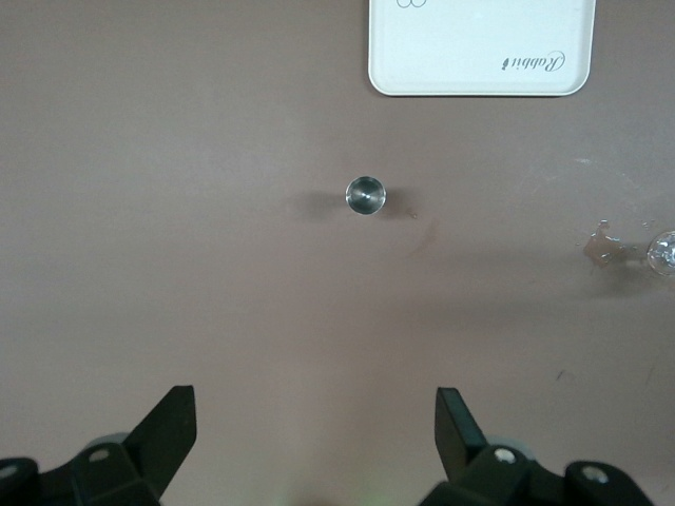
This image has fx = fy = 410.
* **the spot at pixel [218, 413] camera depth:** 0.665 m
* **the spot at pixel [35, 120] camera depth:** 0.607 m
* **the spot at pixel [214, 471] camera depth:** 0.680 m
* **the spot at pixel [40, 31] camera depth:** 0.589 m
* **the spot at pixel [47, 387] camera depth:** 0.667 m
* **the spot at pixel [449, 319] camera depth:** 0.631 m
